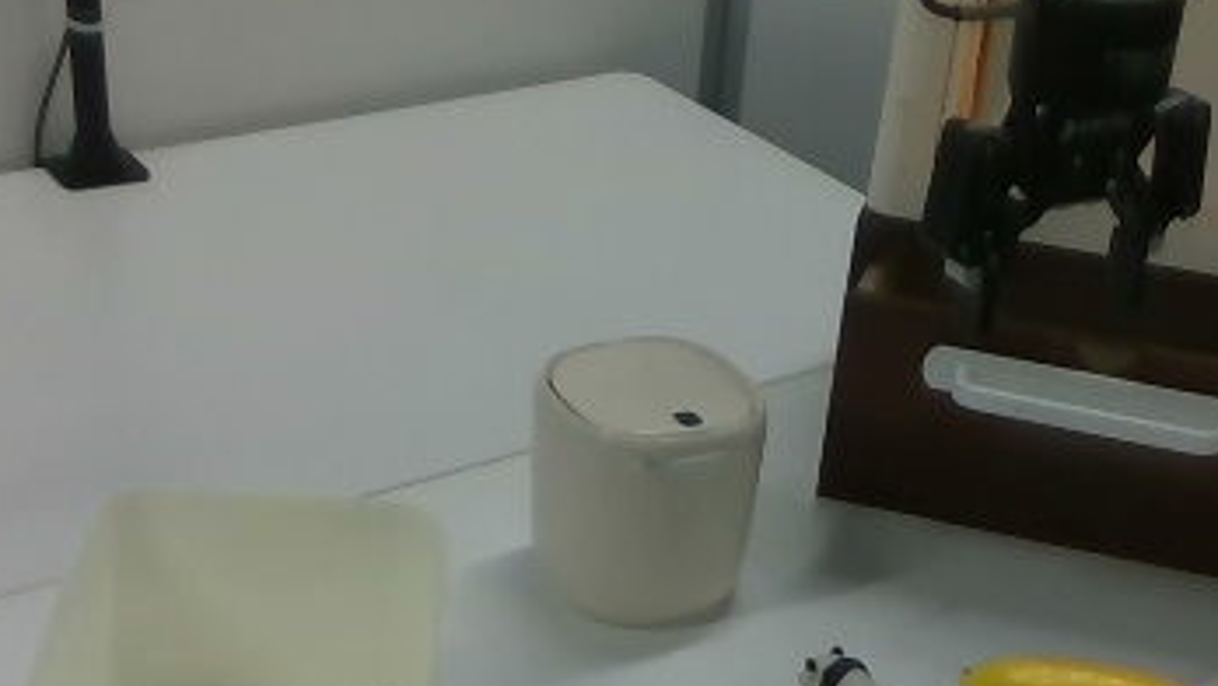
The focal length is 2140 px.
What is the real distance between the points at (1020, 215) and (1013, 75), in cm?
6.4
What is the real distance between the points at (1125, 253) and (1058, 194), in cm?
8.1
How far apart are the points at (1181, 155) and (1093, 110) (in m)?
0.091
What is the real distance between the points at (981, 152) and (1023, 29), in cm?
5.9
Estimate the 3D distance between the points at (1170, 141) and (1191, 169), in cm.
1.8
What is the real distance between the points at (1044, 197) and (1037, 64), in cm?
6.2
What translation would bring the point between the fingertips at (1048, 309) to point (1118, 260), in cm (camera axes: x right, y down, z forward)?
3.7, -2.6, 1.3
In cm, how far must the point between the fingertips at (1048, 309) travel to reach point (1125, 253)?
5.0
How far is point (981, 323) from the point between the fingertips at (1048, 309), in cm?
5.0
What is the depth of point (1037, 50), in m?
0.966
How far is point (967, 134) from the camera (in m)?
0.974
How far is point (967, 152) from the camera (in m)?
0.974
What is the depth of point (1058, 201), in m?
1.010
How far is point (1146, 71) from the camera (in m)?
0.960
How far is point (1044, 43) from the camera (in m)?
0.961
